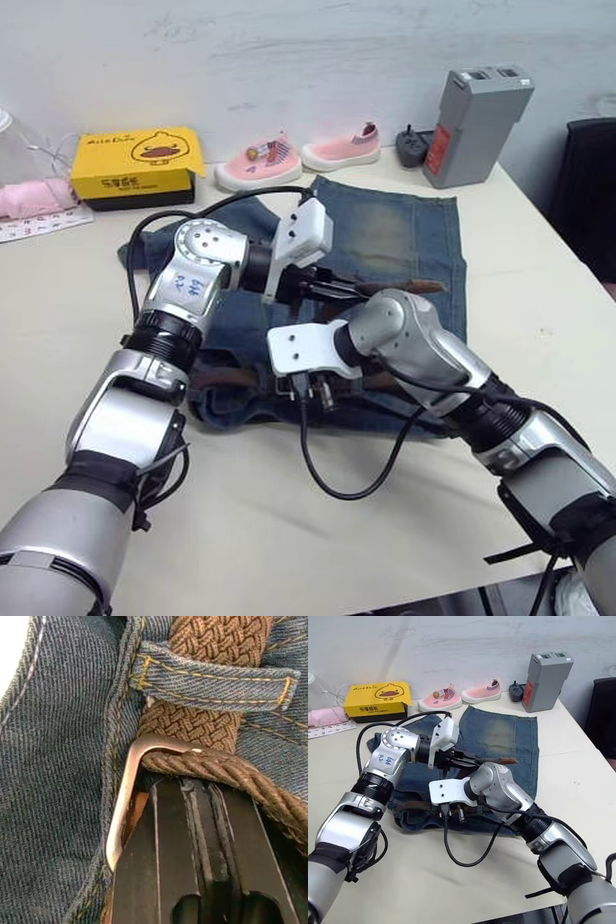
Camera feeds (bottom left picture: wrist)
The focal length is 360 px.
Prompt: How far from the small metal frame buckle at 123,796 is the surface at 23,707, in centimetres?
Response: About 3.3 cm

Prompt: How far would I have to move to get from the surface at 9,811 to the surface at 160,796 in a straight line, in centimetres?
Response: About 4.0 cm

Prompt: How much distance separates the camera from the small metal frame buckle at 123,796, in centimetres?
Response: About 8.2 cm

Prompt: Tell me the distance from the camera to the surface at 245,706. [centimetres]
Response: About 8.9 cm

Prompt: Please report the distance between the lens and the surface at 160,640. [centimetres]
Response: About 8.9 cm

Prompt: The surface at 160,796 or the surface at 95,729: which one is nearer the camera?
Response: The surface at 160,796

